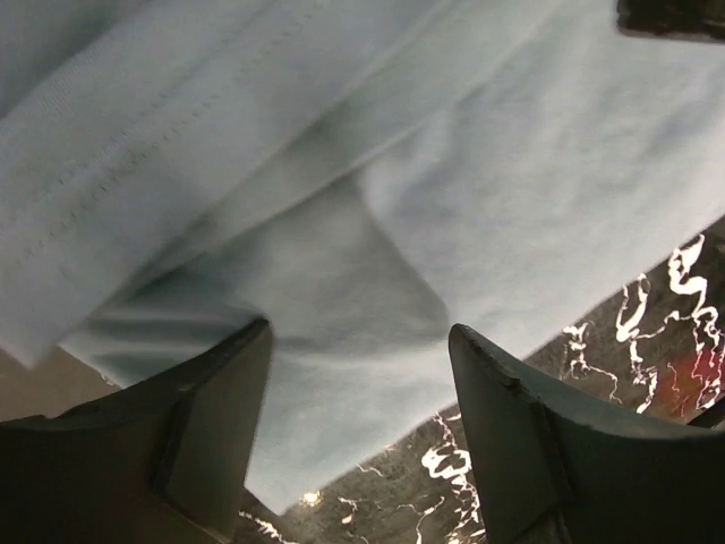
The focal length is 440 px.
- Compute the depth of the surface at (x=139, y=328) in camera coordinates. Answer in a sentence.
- It's 121 millimetres away.
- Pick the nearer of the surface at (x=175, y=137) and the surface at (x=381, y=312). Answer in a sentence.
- The surface at (x=175, y=137) is nearer the lens.
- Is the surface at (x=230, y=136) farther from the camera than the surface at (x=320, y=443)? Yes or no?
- no
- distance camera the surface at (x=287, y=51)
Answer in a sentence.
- It's about 86 millimetres away.
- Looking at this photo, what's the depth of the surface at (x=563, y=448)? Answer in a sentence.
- It's roughly 68 millimetres from the lens.
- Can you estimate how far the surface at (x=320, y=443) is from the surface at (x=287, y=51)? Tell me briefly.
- Close to 135 millimetres.
